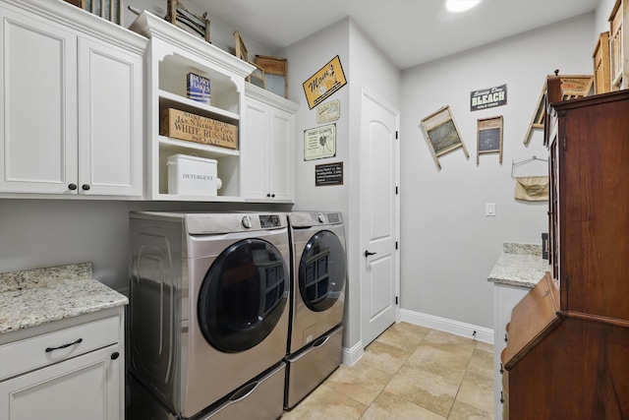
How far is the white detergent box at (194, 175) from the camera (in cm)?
179.5
